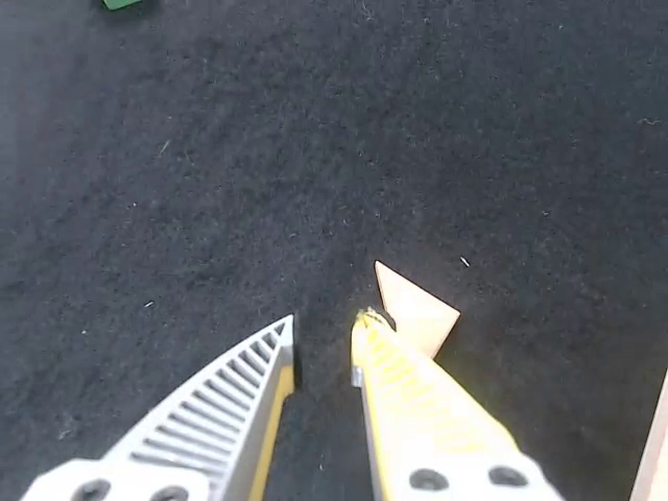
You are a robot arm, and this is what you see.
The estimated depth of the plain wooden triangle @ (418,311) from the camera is 16.5 cm.
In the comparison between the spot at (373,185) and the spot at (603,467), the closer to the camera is the spot at (603,467).
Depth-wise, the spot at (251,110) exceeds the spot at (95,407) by 5.2 cm.
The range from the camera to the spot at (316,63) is 22.4 cm.
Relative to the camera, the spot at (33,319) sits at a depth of 17.5 cm.
